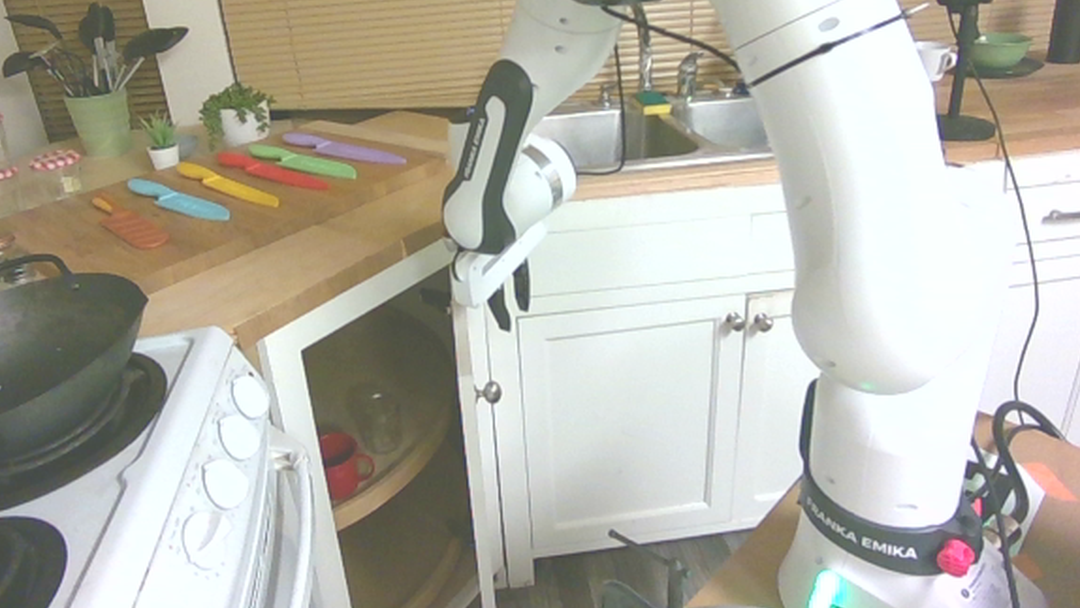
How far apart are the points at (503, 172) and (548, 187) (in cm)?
10.9
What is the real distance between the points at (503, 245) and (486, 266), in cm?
16.6
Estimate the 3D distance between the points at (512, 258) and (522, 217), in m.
0.211
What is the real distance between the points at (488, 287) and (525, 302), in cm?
12.8
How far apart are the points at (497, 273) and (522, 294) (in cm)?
10.7
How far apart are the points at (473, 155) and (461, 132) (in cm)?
12.3
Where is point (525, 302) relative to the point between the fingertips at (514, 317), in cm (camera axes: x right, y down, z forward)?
1.7, -2.3, 0.4
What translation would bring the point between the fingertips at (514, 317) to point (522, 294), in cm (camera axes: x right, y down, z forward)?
1.1, -3.5, -0.1
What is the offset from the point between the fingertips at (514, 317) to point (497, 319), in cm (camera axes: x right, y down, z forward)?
-2.6, -0.2, -3.1
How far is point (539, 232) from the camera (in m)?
1.111
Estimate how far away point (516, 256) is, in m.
1.075
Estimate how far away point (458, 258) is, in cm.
98.9
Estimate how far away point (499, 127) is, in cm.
77.7
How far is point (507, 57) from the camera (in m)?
0.757
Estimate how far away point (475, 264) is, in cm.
99.7
